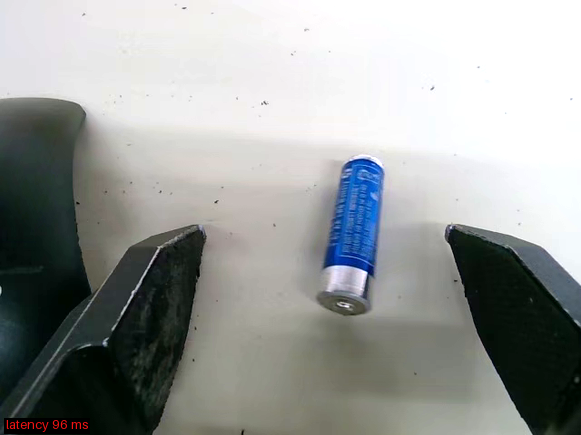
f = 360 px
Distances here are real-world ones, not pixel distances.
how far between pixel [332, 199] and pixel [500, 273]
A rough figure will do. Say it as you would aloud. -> two inches
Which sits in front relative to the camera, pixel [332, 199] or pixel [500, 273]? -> pixel [500, 273]
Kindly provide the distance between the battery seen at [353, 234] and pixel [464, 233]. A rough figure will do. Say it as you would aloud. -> one inch
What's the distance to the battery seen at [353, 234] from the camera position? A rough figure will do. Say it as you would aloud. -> four inches
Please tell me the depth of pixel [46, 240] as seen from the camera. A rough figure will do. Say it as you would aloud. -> three inches
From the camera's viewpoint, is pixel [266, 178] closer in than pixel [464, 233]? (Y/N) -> N
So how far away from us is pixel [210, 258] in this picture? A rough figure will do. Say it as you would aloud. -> four inches
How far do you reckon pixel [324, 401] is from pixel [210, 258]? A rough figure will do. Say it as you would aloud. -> two inches
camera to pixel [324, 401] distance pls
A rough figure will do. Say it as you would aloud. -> three inches
